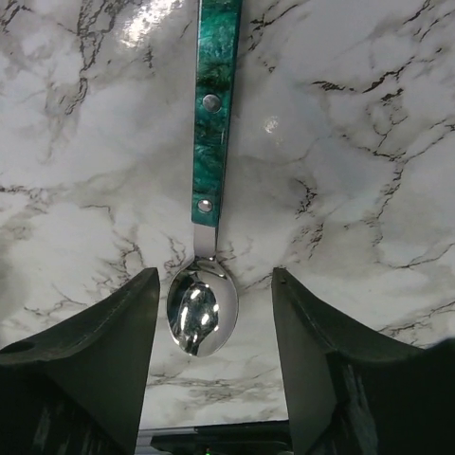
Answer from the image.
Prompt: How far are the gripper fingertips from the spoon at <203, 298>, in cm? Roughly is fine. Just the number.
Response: 6

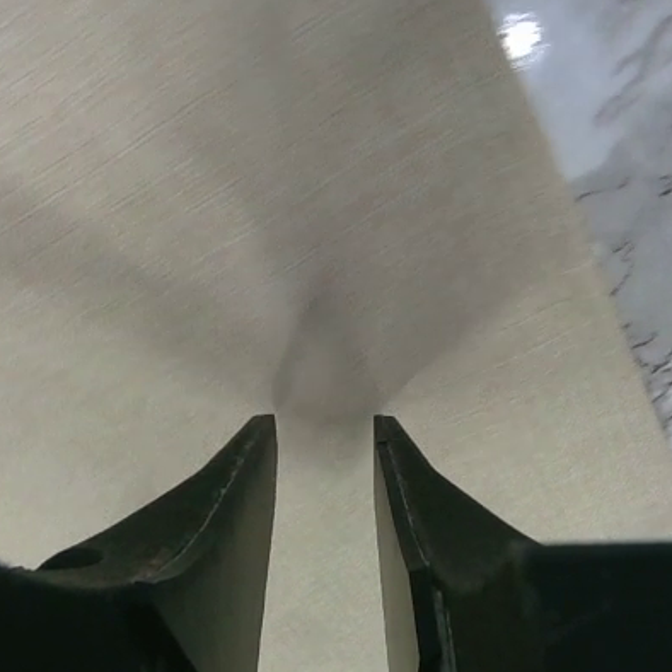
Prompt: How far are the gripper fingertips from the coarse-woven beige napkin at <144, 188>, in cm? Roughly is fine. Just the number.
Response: 6

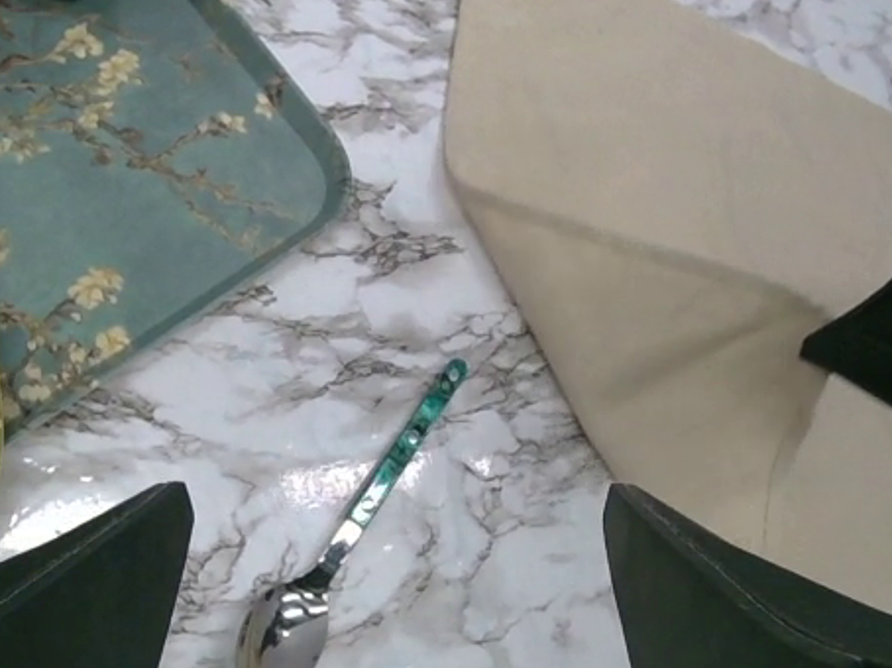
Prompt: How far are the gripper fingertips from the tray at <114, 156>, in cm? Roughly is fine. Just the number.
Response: 33

